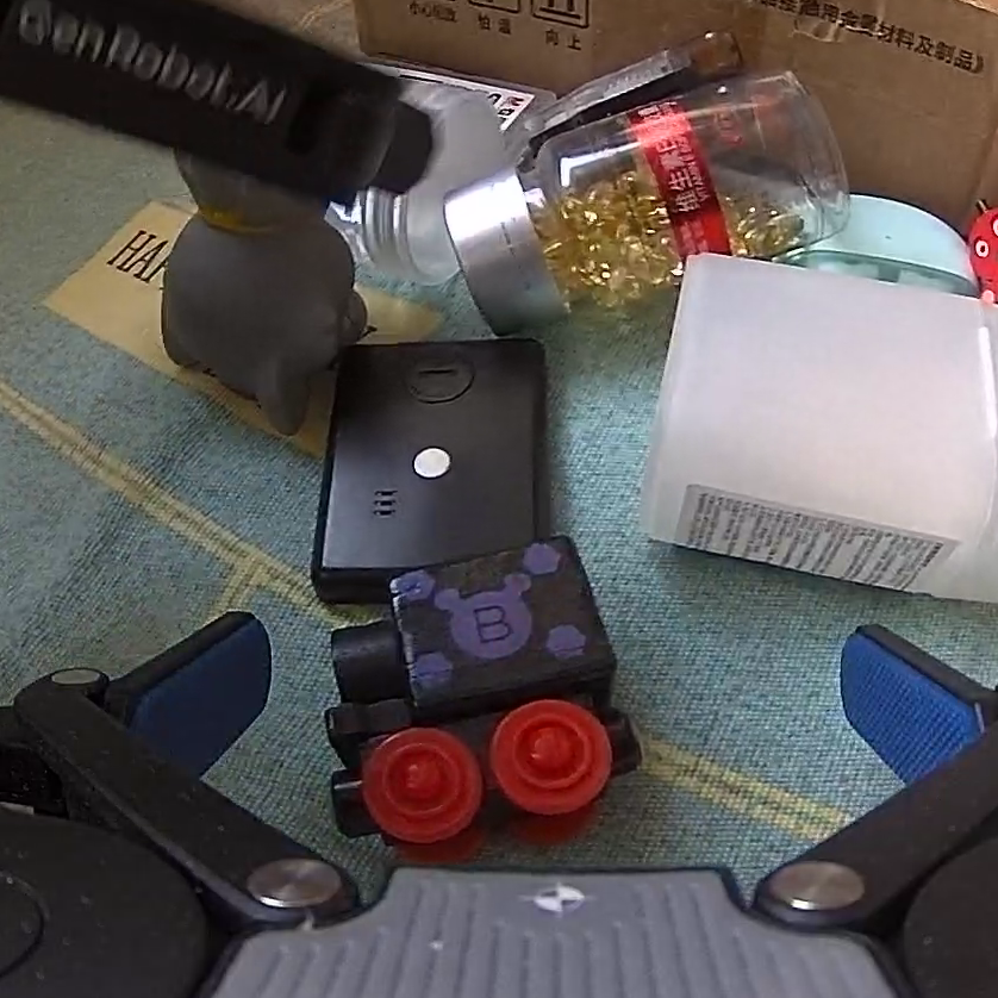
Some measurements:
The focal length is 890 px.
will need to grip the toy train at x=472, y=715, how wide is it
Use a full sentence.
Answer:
Side to side, the width of the toy train at x=472, y=715 is about 5.0 centimetres.
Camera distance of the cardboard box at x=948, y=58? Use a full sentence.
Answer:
The cardboard box at x=948, y=58 sits 20.8 centimetres from the camera.
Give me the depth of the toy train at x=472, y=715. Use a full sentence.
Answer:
The toy train at x=472, y=715 is at a depth of 14.4 centimetres.
